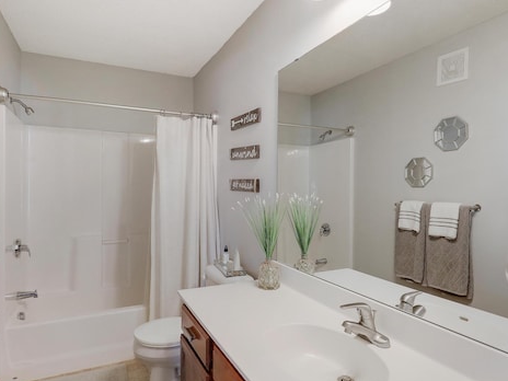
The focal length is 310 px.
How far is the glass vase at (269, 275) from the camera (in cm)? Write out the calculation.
Edges: (268, 260), (268, 290)
Physical span ~ 15.9 cm
Apparent span = 290 - 260 = 30 px
Depth = focal length * physical span / apparent span = 310 * 15.9 / 30 = 164.3 cm
